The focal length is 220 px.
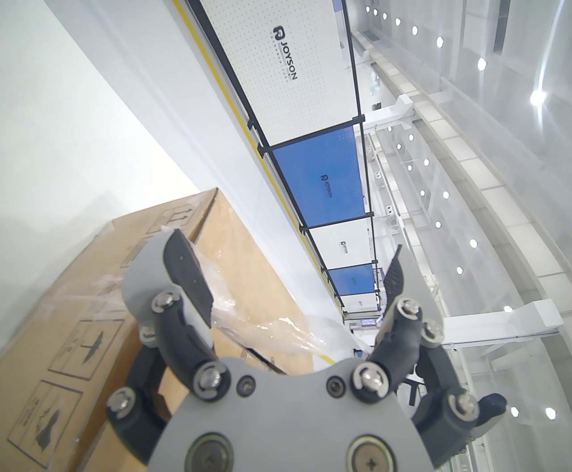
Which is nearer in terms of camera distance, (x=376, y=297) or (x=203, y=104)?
(x=203, y=104)

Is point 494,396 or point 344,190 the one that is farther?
point 344,190

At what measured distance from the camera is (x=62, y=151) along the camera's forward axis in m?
0.21

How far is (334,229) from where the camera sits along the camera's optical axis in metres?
3.40

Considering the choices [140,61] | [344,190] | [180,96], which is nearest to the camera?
[140,61]

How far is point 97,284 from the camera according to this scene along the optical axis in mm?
160

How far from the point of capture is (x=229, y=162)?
1.75 meters

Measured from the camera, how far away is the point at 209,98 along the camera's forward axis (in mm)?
1609

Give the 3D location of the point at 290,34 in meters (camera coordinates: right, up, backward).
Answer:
(-0.016, 1.582, -1.595)

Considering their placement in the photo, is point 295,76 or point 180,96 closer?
point 180,96

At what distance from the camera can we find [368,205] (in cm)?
301.1

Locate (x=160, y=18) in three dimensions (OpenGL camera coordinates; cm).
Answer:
(-81.1, 134.1, -119.5)

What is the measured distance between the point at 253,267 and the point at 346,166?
2551mm

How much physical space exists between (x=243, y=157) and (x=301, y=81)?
2.768ft

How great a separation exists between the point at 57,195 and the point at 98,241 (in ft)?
0.20

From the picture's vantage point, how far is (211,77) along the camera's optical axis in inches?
65.27

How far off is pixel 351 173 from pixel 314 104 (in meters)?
0.93

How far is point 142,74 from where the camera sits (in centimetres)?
104.1

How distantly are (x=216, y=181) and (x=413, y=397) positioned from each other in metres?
1.58

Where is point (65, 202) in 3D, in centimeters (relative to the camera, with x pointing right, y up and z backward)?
(-24.2, 3.6, -21.4)

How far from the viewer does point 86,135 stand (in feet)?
0.79

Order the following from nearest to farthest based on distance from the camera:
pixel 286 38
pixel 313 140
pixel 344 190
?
pixel 286 38, pixel 313 140, pixel 344 190

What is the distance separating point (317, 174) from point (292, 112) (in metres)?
0.80
